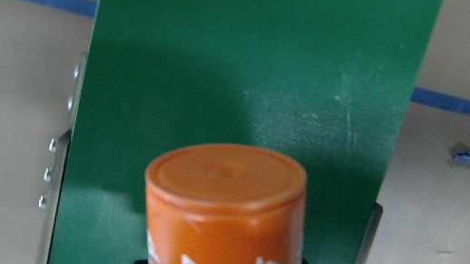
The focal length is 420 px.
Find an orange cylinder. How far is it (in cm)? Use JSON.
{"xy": [226, 203], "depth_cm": 11.4}
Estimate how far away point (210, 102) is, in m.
0.19
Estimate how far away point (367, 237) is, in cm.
20.9
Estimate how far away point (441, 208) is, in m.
0.29
